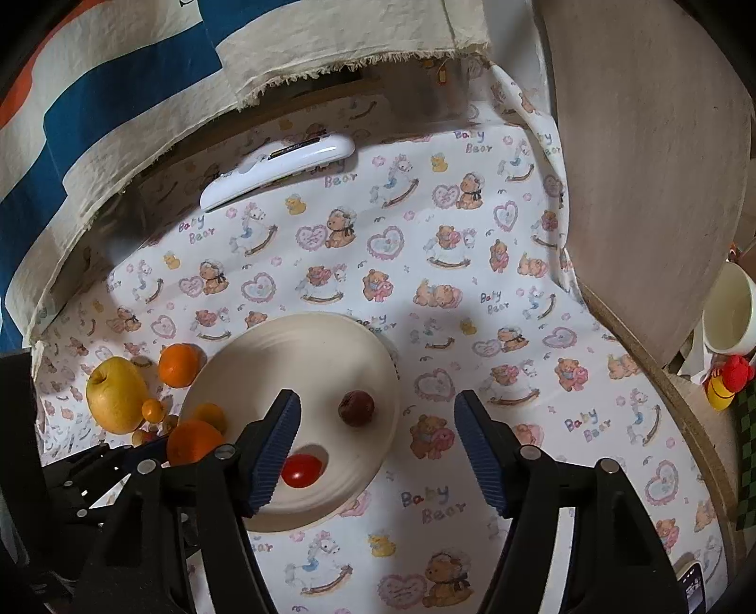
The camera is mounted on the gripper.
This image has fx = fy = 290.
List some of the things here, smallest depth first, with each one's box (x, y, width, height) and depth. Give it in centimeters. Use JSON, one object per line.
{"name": "red cherry tomato", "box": [281, 454, 42, 34], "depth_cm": 16.4}
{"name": "dark red grape", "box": [338, 390, 37, 37], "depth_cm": 18.9}
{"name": "orange fruit", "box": [190, 403, 37, 31], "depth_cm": 20.6}
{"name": "orange fruit", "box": [141, 398, 25, 26], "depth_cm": 22.8}
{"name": "beige plate", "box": [180, 313, 219, 219], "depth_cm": 24.8}
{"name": "orange fruit", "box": [158, 343, 42, 45], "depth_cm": 25.2}

